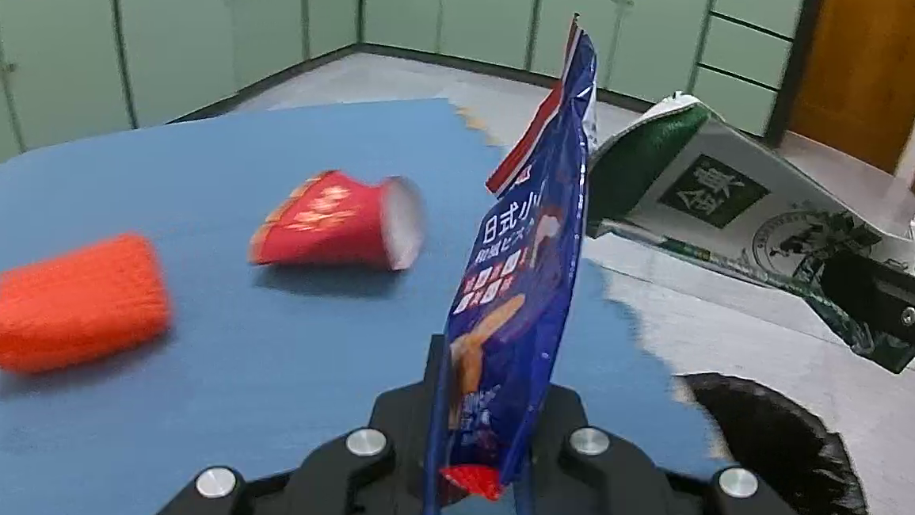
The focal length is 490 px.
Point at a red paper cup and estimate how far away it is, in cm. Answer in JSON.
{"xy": [340, 229], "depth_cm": 24.8}
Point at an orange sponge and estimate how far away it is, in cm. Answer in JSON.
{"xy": [74, 304], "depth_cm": 17.8}
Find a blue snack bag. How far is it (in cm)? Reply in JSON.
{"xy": [528, 284], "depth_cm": 9.0}
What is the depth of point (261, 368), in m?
0.21
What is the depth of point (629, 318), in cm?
25.5
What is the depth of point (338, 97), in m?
1.86
